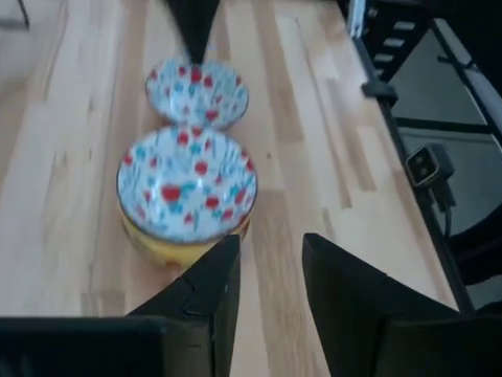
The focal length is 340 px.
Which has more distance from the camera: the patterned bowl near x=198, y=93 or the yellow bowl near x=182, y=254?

patterned bowl

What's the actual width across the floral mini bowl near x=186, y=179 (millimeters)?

118

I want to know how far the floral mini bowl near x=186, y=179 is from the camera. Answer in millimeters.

342

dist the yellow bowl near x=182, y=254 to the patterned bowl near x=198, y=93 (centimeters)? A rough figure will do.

25

